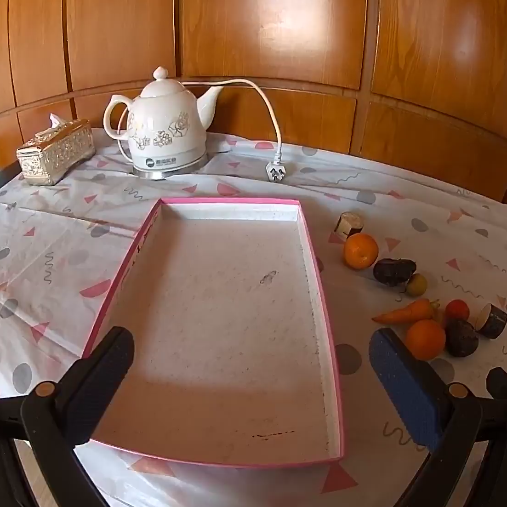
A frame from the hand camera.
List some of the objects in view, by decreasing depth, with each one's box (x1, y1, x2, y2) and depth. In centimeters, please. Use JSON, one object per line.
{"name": "kettle base", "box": [132, 153, 210, 180], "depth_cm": 50.6}
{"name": "white power plug", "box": [266, 162, 286, 182], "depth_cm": 46.7}
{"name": "gold tissue box", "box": [17, 119, 96, 185], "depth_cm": 45.5}
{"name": "white electric kettle", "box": [103, 67, 222, 179], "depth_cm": 43.4}
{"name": "orange fruit", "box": [343, 232, 379, 269], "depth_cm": 29.4}
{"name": "cut eggplant piece", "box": [373, 258, 416, 287], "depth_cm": 27.4}
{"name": "small yellow-green fruit", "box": [405, 273, 428, 297], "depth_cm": 26.9}
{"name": "pink and white tray", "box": [85, 198, 344, 467], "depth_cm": 26.5}
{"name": "red tomato", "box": [444, 299, 470, 320], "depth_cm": 24.0}
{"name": "orange carrot", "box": [372, 298, 439, 324], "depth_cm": 22.7}
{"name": "cut eggplant piece", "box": [445, 319, 479, 357], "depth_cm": 20.7}
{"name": "orange fruit", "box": [404, 319, 446, 361], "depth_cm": 20.4}

